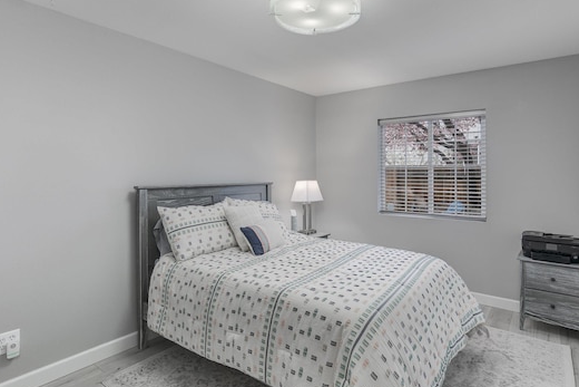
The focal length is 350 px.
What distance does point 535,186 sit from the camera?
3.30 meters

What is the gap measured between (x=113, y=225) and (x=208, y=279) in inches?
37.7

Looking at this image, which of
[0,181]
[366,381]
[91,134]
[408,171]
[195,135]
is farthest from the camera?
[408,171]

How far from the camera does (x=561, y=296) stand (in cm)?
285

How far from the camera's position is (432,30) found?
8.57ft

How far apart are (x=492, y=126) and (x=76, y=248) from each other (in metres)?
3.81

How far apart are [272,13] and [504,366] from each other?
2808 mm

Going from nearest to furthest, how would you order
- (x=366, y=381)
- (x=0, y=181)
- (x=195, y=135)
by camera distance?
1. (x=366, y=381)
2. (x=0, y=181)
3. (x=195, y=135)

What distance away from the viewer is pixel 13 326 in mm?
2232

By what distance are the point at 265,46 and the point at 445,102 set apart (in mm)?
2047

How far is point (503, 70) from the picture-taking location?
3410mm

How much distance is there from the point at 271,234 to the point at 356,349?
1454 mm

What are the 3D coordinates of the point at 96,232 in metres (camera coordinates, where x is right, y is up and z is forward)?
(-1.40, -0.28, 2.60)

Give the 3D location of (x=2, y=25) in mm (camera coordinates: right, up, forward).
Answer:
(-1723, 1012, 2174)

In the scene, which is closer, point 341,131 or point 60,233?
point 60,233

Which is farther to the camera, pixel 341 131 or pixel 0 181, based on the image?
pixel 341 131

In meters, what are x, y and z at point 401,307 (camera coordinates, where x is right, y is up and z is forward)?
(0.58, -0.59, 1.81)

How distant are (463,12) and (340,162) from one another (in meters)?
2.45

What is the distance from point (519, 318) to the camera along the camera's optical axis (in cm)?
315

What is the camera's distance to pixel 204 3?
2.25 metres

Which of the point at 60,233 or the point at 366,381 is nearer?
the point at 366,381

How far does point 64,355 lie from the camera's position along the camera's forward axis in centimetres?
246

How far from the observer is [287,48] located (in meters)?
3.00
